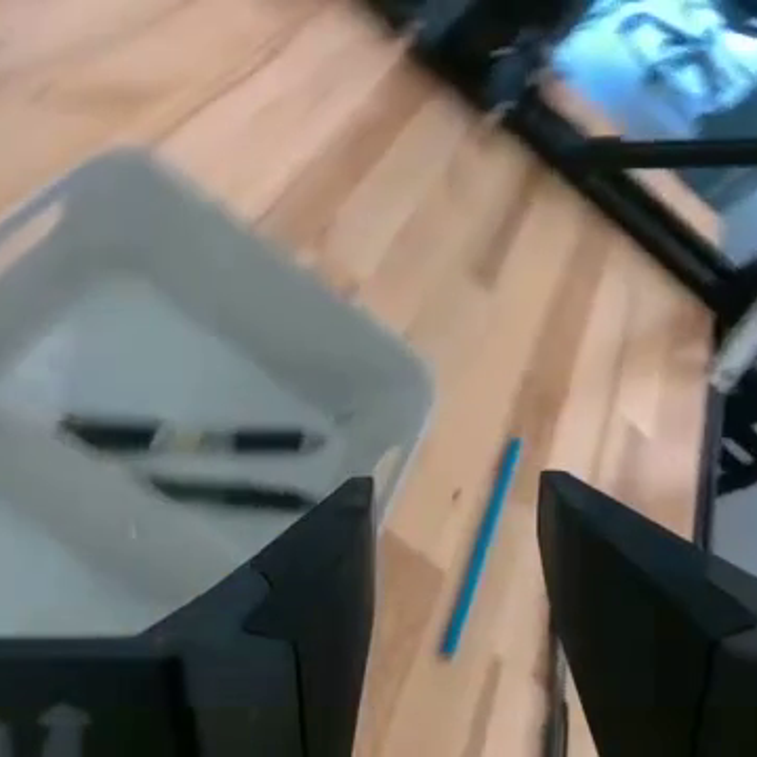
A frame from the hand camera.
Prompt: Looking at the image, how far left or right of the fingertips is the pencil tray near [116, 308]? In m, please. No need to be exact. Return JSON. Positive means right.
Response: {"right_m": -0.16}

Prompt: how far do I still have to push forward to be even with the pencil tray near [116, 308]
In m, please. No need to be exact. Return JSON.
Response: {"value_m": 0.25}

